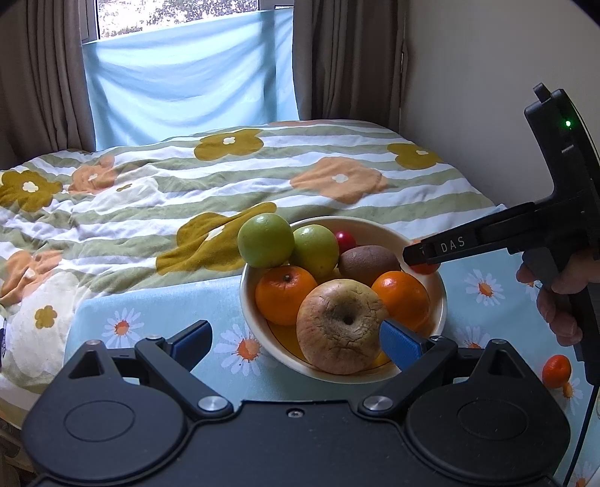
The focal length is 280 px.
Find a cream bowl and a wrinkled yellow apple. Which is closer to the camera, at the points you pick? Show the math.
Cream bowl: at (439, 296), depth ≈ 24.9 cm
Wrinkled yellow apple: at (339, 326), depth ≈ 19.0 cm
Compare the depths: 19.0 < 24.9
Closer: wrinkled yellow apple
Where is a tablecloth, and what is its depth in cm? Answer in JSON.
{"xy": [150, 322], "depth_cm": 26.8}
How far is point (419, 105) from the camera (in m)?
1.133
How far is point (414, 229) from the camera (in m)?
0.648
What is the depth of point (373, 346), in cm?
18.6
